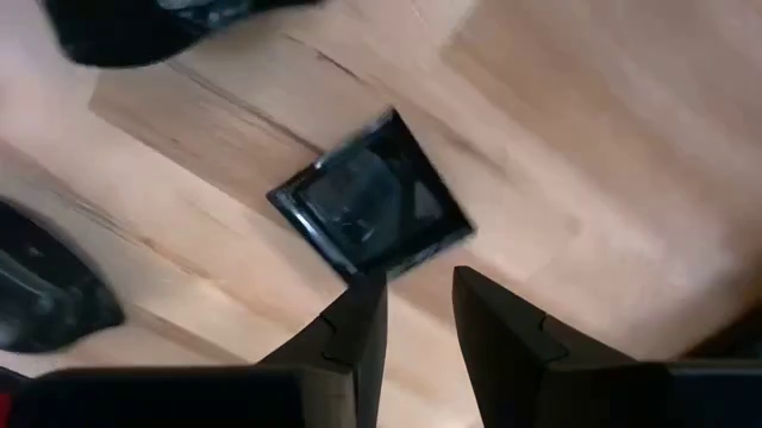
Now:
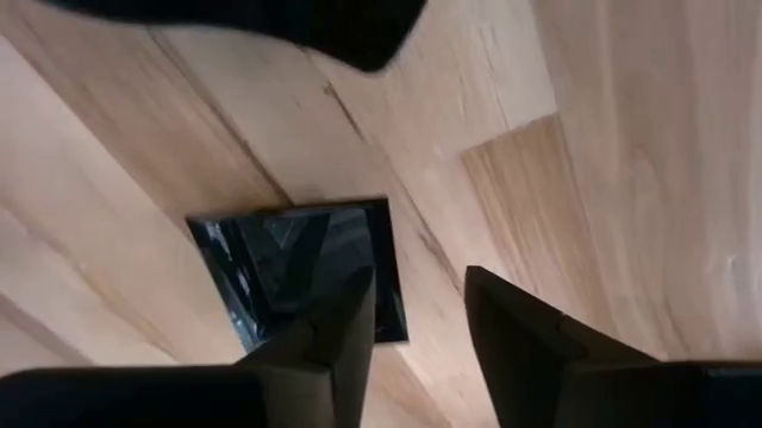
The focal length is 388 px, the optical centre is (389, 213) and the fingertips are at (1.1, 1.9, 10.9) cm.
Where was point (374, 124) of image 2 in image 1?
[367, 67]
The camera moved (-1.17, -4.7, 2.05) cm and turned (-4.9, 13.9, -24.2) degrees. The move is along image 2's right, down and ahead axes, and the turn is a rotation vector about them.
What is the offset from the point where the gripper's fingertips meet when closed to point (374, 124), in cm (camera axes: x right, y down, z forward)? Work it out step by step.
Match in image 1: (367, 67)
Lens distortion: small
Without the rotation = (367, 67) rotated by (4.9, -13.9, 24.2) degrees = (344, 8)
Disparity in y = 8 - 124 = -116 px
Pixels from centre = 8 - 213 = -205 px
Depth = (focal length * move down - pixels from centre * move ahead) / disparity = (388 * (-4.7) - (-205) * 2.05) / (-116) = (-1823.6 - (-420.25)) / (-116) = -1403.35 / (-116) = 12.1 cm
Right of the camera = (x - centre x) * depth / focal length = (374 - 389) * 12.1 / 388 = -0.5 cm
Down from the camera = (y - centre y) * depth / focal length = (124 - 213) * 12.1 / 388 = -2.8 cm
From the fingertips = (right, down, depth) - fingertips = (-0.5, -2.8, 12.1) - (1.1, 1.9, 10.9) = (-1.6, -4.7, 1.2) cm
Would the fingertips close on that exact spot? no
